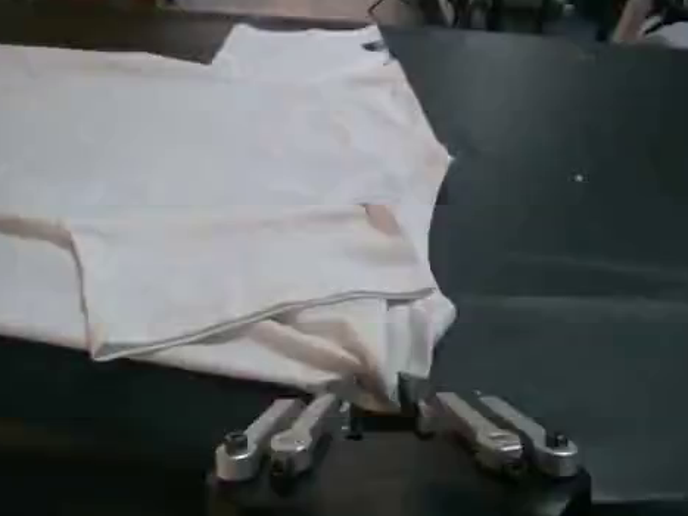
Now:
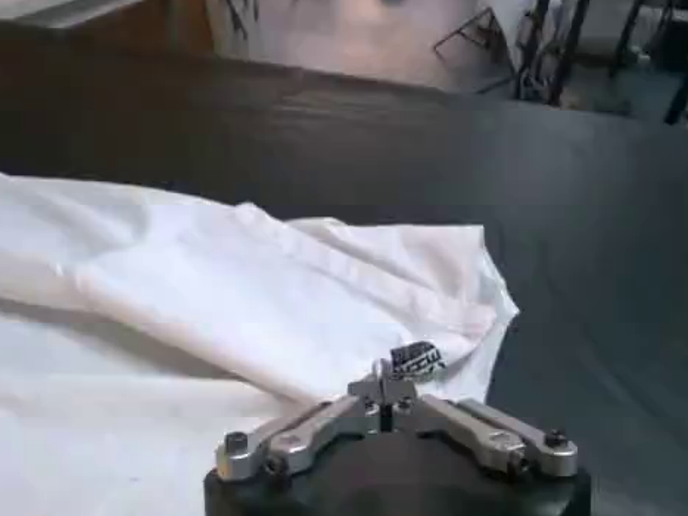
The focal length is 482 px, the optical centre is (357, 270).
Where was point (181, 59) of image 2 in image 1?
[146, 12]
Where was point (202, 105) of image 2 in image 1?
[175, 46]
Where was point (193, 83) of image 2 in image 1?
[162, 30]
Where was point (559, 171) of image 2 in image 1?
[474, 74]
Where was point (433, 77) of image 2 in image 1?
hidden
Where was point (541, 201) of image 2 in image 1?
[461, 94]
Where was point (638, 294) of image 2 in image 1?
[532, 145]
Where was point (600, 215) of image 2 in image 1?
[505, 100]
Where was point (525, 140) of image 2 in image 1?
[447, 55]
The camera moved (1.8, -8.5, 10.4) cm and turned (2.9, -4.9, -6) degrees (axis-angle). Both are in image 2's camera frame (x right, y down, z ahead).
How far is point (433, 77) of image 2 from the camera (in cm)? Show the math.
Match in image 1: hidden, so can't triangulate
Estimated depth: about 281.7 cm
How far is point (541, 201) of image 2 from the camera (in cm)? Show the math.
Match in image 1: (461, 94)
Lens distortion: small
Corrected for the turn = (461, 94) rotated by (-2.9, 4.9, 6) degrees = (520, 131)
Shift in y = 131 - 201 = -70 px
Pixels from centre = 131 - 270 = -139 px
Depth = (focal length * move down - pixels from centre * move ahead) / shift = (482 * (-8.5) - (-139) * 10.4) / (-70) = (-4097 - (-1445.6)) / (-70) = -2651.4 / (-70) = 37.9 cm
